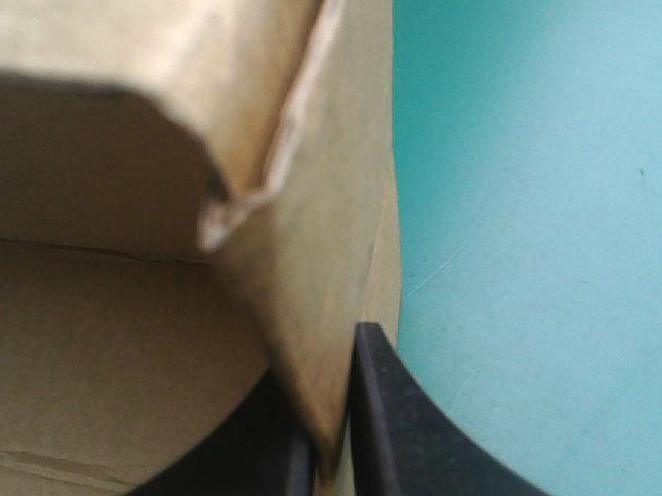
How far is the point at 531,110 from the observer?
0.276 meters

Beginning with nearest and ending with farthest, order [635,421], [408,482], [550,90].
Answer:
[408,482]
[635,421]
[550,90]

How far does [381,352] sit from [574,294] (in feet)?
0.497

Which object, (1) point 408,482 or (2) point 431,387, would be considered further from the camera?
(2) point 431,387

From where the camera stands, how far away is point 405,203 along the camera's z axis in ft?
0.852

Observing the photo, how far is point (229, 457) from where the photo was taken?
7.1 centimetres

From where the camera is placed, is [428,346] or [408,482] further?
[428,346]

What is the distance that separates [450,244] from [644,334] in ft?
0.271

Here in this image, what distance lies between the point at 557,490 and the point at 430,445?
0.487 feet

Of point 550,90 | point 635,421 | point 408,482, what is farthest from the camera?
point 550,90

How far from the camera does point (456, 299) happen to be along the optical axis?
231mm

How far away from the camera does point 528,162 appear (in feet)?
0.853

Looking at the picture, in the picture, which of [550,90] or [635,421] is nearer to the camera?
[635,421]

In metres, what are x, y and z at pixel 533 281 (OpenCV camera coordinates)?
(0.086, 0.014, 0.230)

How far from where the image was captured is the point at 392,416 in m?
0.083

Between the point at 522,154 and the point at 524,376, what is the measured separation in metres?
0.110

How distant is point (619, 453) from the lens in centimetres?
19.5

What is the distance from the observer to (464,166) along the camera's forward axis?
0.872 feet

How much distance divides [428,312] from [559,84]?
14.8 cm

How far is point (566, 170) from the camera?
0.254 m

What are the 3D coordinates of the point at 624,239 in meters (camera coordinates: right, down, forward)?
(0.127, -0.004, 0.232)

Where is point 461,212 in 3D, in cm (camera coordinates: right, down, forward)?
(6.2, -1.7, 25.0)
